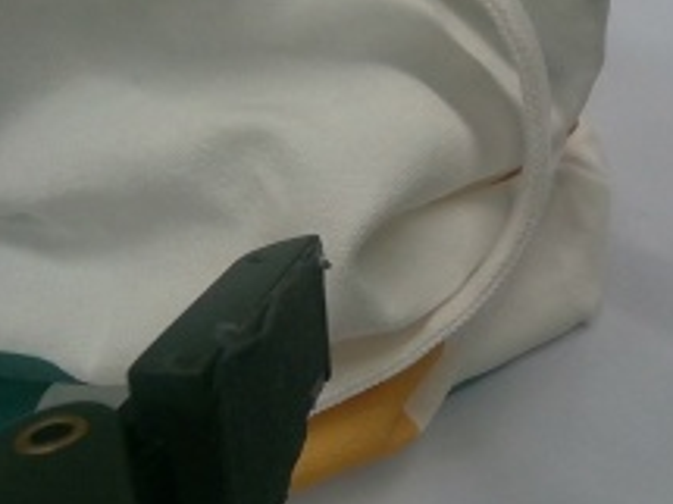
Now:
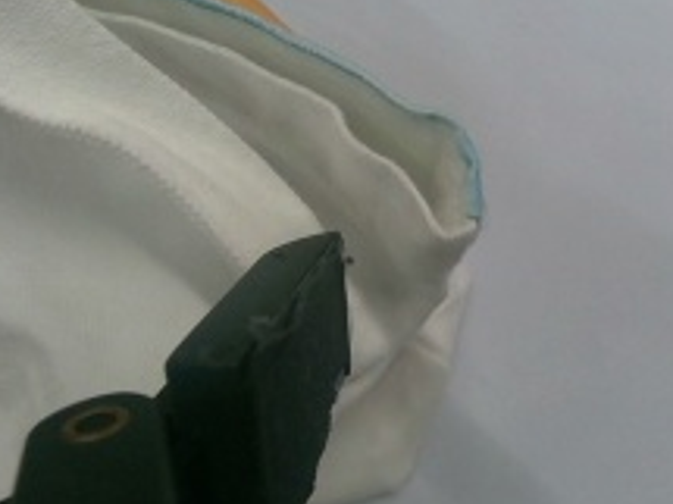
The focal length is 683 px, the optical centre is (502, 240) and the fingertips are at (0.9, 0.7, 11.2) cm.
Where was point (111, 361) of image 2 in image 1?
[348, 142]
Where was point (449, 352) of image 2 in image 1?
[606, 174]
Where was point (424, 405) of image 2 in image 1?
[596, 225]
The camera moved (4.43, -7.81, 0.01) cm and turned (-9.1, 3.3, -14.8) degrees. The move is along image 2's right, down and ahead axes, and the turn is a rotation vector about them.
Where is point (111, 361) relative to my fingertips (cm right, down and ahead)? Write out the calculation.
Same point in image 1: (348, 142)
Lens distortion: small
With the camera's turn undone = (348, 142) rotated by (9.1, -3.3, 14.8) degrees = (346, -17)
Parallax in y = -17 - 361 = -378 px
Pixels from centre = -17 - 240 = -257 px
Depth = (focal length × move down - pixels from centre × move ahead) / parallax = (683 × (-7.81) - (-257) × 0.01) / (-378) = (-5334.23 - (-2.57)) / (-378) = -5331.66 / (-378) = 14.1 cm
Right of the camera = (x - centre x) × depth / focal length = (111 - 502) × 14.1 / 683 = -8.1 cm
Down from the camera = (y - centre y) × depth / focal length = (361 - 240) × 14.1 / 683 = 2.5 cm
Offset = (right, down, depth) - fingertips = (-8.1, 2.5, 14.1) - (0.9, 0.7, 11.2) = (-9.0, 1.8, 2.9) cm
Between the fingers? no
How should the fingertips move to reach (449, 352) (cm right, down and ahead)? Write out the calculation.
Same point in image 1: (606, 174)
Lens distortion: small
With the camera's turn undone = (606, 174) rotated by (9.1, -3.3, 14.8) degrees = (596, 89)
Parallax in y = 89 - 352 = -263 px
Pixels from centre = 89 - 240 = -151 px
Depth = (focal length × move down - pixels from centre × move ahead) / parallax = (683 × (-7.81) - (-151) × 0.01) / (-263) = (-5334.23 - (-1.51)) / (-263) = -5332.72 / (-263) = 20.3 cm
Right of the camera = (x - centre x) × depth / focal length = (449 - 502) × 20.3 / 683 = -1.6 cm
Down from the camera = (y - centre y) × depth / focal length = (352 - 240) × 20.3 / 683 = 3.3 cm
Offset = (right, down, depth) - fingertips = (-1.6, 3.3, 20.3) - (0.9, 0.7, 11.2) = (-2.5, 2.6, 9.1) cm
Between the fingers? no
